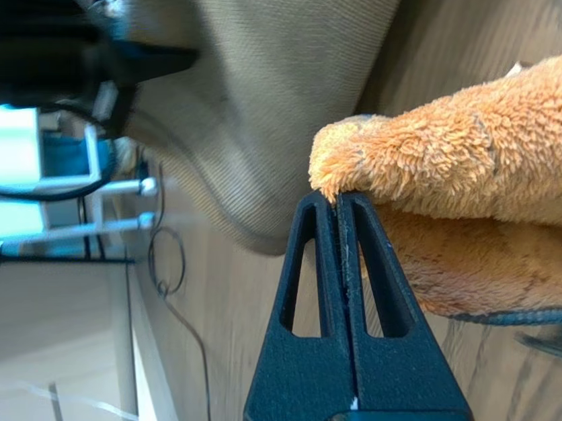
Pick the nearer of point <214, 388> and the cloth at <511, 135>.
The cloth at <511, 135> is closer.
